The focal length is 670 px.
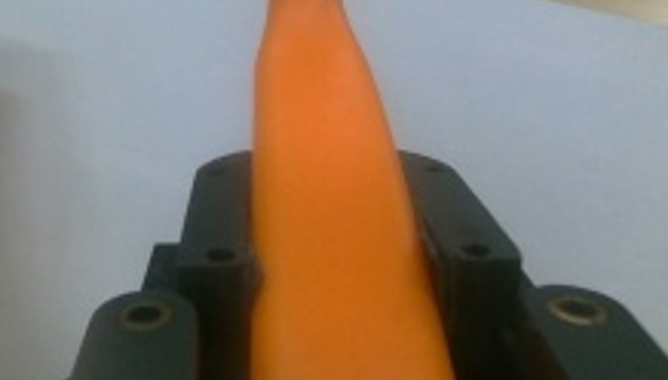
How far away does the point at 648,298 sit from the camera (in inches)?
8.09

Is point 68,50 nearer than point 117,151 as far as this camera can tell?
No

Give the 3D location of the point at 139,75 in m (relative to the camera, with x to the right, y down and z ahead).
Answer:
(-0.087, -0.051, 0.287)

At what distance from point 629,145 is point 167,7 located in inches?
8.96

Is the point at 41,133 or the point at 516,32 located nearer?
the point at 41,133

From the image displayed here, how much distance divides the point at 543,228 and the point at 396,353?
16.2 centimetres

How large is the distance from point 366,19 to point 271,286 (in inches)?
10.75

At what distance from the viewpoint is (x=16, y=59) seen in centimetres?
29.2

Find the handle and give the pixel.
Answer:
(323, 90)

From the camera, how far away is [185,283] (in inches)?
3.05

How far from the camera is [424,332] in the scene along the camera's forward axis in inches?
3.10

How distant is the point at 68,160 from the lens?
0.238m

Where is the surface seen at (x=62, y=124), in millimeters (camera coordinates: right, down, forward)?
(-109, -26, 256)

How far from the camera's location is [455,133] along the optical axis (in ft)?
0.870

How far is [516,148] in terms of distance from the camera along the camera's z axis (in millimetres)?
259

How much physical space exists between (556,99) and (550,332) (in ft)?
0.769

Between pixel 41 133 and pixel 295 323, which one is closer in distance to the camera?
pixel 295 323

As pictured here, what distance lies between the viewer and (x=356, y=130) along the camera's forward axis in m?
0.110
